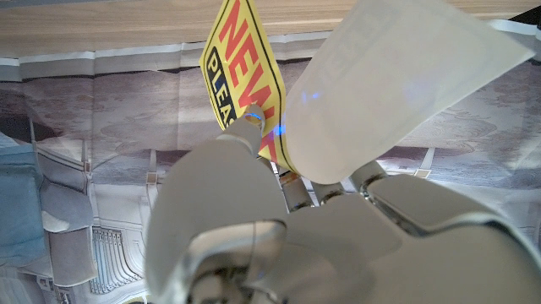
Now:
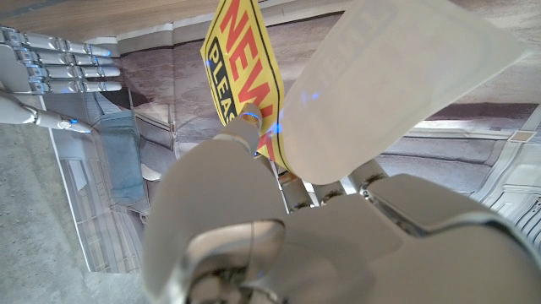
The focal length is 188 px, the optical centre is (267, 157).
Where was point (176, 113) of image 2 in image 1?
[92, 150]
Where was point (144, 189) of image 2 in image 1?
[46, 244]
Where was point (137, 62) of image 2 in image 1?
[44, 89]
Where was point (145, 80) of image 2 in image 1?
[54, 111]
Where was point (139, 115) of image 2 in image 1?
[42, 151]
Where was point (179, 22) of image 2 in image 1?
[103, 51]
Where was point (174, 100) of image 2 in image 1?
[91, 135]
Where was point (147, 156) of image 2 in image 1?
[50, 202]
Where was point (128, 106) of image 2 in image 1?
[29, 140]
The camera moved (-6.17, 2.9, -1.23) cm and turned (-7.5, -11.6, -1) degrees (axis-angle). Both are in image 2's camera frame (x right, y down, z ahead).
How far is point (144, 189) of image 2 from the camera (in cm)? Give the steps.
Match in image 1: (46, 244)
Lens distortion: small, but non-square pixels can throw off triangulation
Depth by eye ≈ 67.9 cm
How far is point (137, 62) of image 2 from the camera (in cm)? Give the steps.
Match in image 1: (44, 89)
Lens distortion: small, but non-square pixels can throw off triangulation
Depth by eye ≈ 55.2 cm
